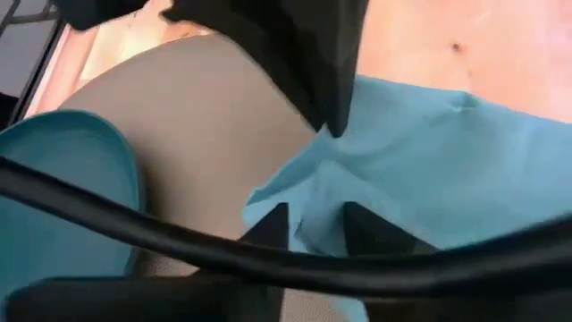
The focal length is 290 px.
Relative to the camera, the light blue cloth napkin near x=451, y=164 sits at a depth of 15 cm.
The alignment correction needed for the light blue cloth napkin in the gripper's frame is 8 cm to the right and 0 cm up.
